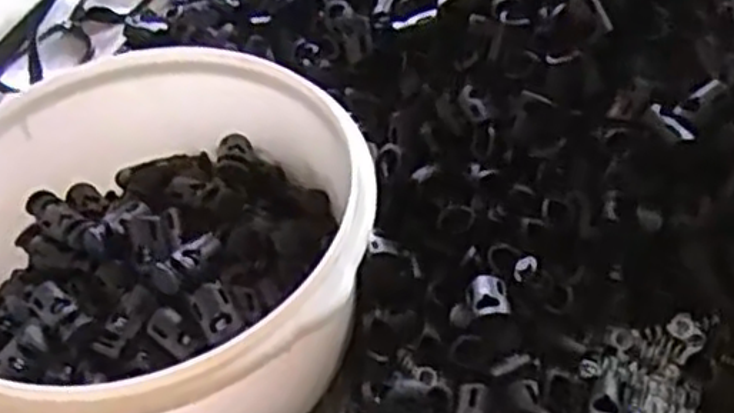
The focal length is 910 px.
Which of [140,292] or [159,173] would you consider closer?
[140,292]

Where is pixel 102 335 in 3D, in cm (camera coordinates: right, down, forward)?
(-9.1, 4.4, 31.0)

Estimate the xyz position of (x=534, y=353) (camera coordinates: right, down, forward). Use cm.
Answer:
(5.5, 4.9, 31.0)

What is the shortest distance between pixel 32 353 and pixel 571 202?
0.194 metres

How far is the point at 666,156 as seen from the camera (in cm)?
32.1

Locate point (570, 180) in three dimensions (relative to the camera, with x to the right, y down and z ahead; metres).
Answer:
(0.071, -0.009, 0.325)

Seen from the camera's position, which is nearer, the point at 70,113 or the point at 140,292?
the point at 140,292

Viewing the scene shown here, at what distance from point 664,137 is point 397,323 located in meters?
0.112

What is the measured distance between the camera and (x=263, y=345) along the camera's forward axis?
260 millimetres

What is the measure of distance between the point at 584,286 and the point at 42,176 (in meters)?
0.215

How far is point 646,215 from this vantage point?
0.318m

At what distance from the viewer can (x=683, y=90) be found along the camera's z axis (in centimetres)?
33.2

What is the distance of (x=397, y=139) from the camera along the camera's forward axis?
358 mm

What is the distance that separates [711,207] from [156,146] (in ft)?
0.720

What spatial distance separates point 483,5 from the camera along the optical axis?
36.2 centimetres

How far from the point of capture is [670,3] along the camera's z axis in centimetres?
34.3

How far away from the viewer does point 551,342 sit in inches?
12.21

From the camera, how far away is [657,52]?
33.7 cm

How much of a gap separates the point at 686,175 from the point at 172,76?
0.200m

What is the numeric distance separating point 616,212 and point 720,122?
49 mm
